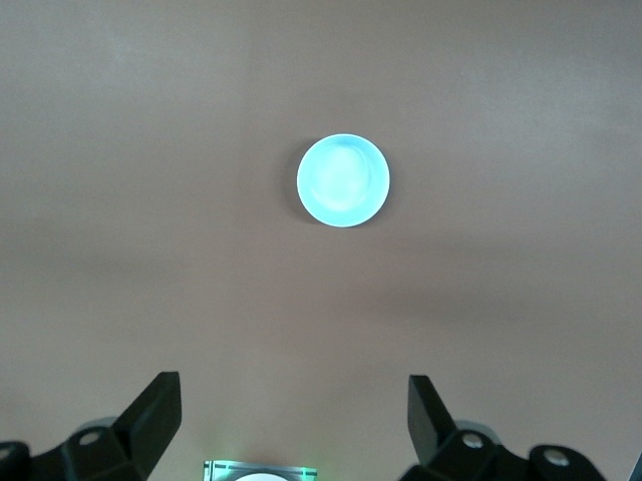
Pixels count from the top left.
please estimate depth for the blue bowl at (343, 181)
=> Looks like 21.1 in.
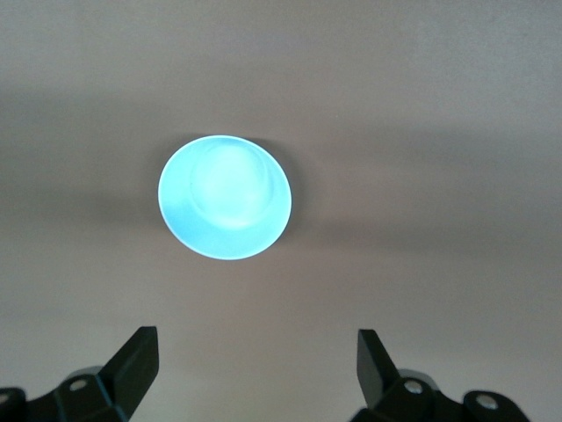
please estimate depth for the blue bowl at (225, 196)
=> Looks like 13.6 in.
